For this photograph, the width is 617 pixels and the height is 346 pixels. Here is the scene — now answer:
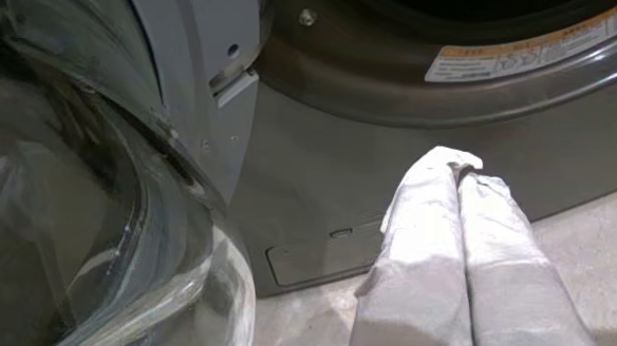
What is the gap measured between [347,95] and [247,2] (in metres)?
0.198

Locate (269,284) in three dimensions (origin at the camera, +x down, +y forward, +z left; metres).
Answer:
(0.133, 0.832, 0.046)

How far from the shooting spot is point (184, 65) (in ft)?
1.239

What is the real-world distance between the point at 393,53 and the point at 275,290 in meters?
0.380

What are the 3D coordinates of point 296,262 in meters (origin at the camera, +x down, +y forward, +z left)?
(0.102, 0.796, 0.014)

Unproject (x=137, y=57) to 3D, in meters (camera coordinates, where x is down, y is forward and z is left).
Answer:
(-0.055, 0.349, 0.081)

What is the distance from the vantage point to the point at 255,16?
15.84 inches

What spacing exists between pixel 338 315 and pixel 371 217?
0.558 ft

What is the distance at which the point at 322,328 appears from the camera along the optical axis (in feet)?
2.777

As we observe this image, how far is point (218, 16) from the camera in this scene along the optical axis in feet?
1.253

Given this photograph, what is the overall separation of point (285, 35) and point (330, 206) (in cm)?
22.2

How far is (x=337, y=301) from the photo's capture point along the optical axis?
2.825 ft

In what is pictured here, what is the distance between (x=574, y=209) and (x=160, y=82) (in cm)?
69.0

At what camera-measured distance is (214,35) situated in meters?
0.388

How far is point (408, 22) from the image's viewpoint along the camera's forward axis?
55.9 centimetres

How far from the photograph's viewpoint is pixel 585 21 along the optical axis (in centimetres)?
61.3

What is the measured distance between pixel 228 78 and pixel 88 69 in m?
0.109

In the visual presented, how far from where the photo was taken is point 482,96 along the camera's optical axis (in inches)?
24.77
